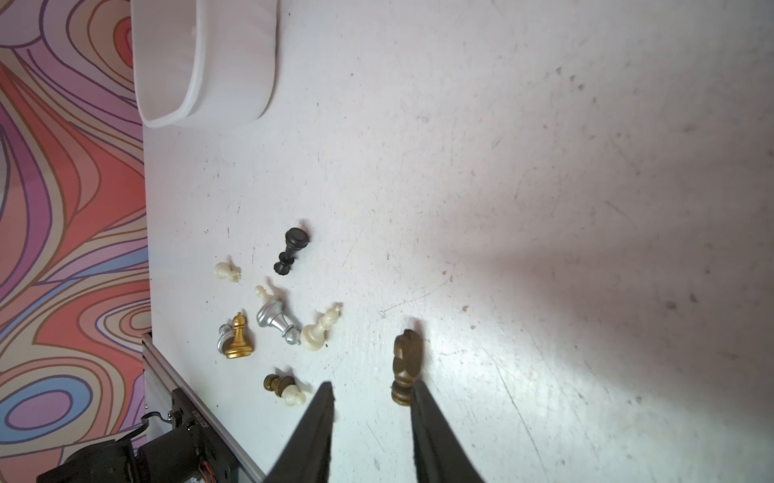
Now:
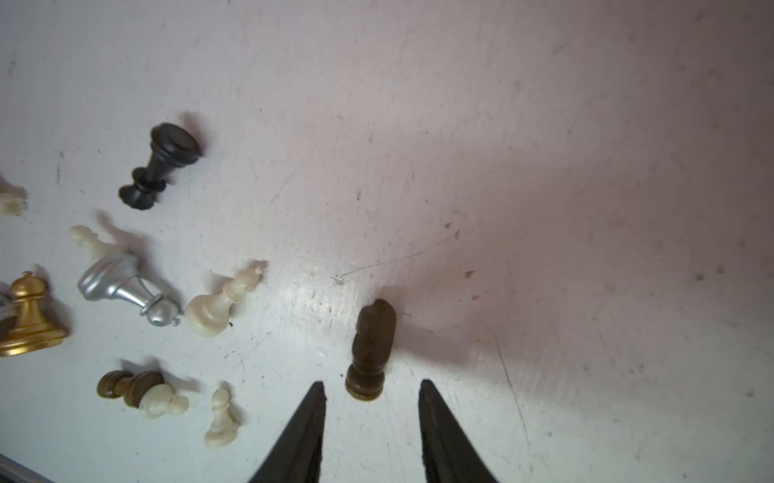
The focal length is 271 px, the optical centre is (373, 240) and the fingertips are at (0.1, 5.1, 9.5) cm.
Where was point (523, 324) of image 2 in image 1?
[514, 350]
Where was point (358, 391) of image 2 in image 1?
[401, 399]
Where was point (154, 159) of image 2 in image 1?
[287, 248]
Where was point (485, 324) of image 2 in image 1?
[484, 349]
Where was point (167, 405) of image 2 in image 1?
[294, 398]
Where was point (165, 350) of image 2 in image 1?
[295, 362]
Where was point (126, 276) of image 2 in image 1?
[276, 313]
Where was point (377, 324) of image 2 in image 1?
[408, 348]
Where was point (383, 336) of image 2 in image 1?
[413, 357]
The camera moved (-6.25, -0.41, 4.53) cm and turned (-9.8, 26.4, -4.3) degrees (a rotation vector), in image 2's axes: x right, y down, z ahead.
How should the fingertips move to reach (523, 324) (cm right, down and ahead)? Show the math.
Match in image 1: (514, 350)
Lens distortion: small
Without the rotation = (514, 350) rotated by (9.8, -26.4, 4.3) degrees = (369, 294)
Shift in x = 369 − 523 = -154 px
Pixels from centre = 369 − 373 = -4 px
Depth = (focal length × move right − pixels from centre × move ahead) ÷ shift = (271 × (-6.25) − (-4) × 4.53) ÷ (-154) = (-1693.75 − (-18.12)) ÷ (-154) = -1675.63 ÷ (-154) = 10.9 cm
Right of the camera ≈ 6.1 cm
Down from the camera ≈ 3.1 cm
Offset = (right, down, depth) − fingertips = (6.1, 3.1, 10.9) − (0.1, 5.1, 9.5) = (6.0, -2.0, 1.4) cm
Would the fingertips close on that exact spot? no
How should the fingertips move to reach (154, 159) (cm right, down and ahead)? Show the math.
Match in image 1: (287, 248)
Lens distortion: small
Without the rotation = (287, 248) rotated by (9.8, -26.4, 4.3) degrees = (110, 181)
Shift in x = 110 − 154 = -44 px
Pixels from centre = 110 − 373 = -263 px
Depth = (focal length × move right − pixels from centre × move ahead) ÷ shift = (271 × (-6.25) − (-263) × 4.53) ÷ (-44) = (-1693.75 − (-1191.39)) ÷ (-44) = -502.36 ÷ (-44) = 11.4 cm
Right of the camera ≈ -9.2 cm
Down from the camera ≈ -3.2 cm
Offset = (right, down, depth) − fingertips = (-9.2, -3.2, 11.4) − (0.1, 5.1, 9.5) = (-9.3, -8.3, 1.9) cm
Would the fingertips close on that exact spot? no
